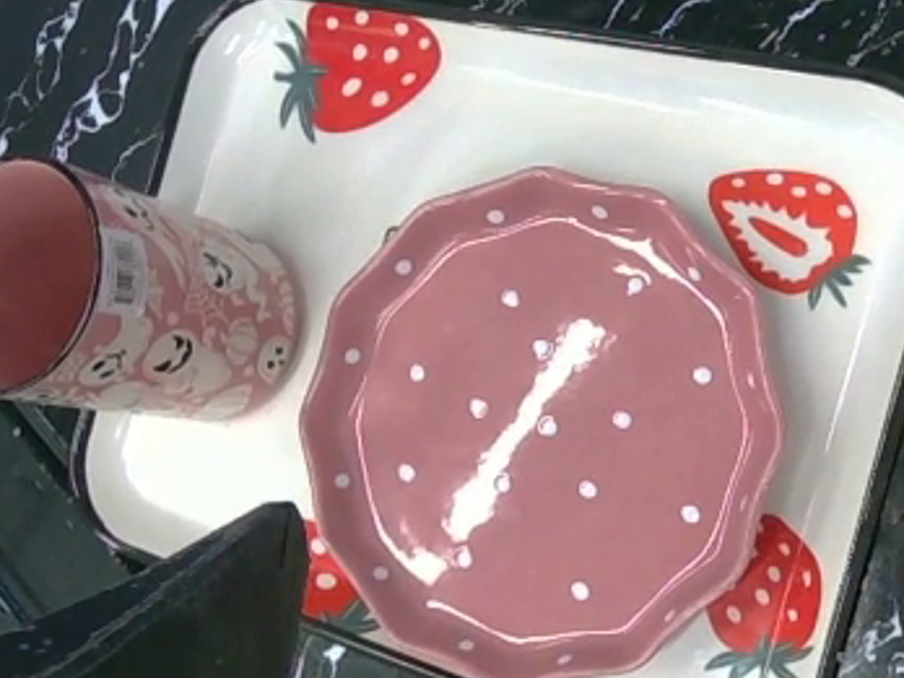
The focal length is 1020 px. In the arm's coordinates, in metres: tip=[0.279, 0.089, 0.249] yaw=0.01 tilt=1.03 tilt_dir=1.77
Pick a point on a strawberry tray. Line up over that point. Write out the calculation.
Strawberry tray: pixel (328, 115)
Spot straight below the gripper: (796, 527)
Offset right in the image: about -0.203 m
Offset up in the image: about 0.185 m
Image right, in the arm's axes = (cos(yaw), sin(yaw)) = (cos(0.01), sin(0.01)) = (1.000, 0.010)
Image up, in the arm's axes = (-sin(yaw), cos(yaw)) = (-0.010, 1.000)
Move = offset right * image right + offset up * image up = -0.203 * (1.000, 0.010) + 0.185 * (-0.010, 1.000) = (-0.205, 0.183) m
Target = tip + move = (0.279, 0.089) + (-0.205, 0.183) = (0.074, 0.272) m
Distance to move = sqrt((-0.205)^2 + 0.183^2) = 0.275 m
Already lined up (within 0.02 m)? 0.275 >= 0.02, so no
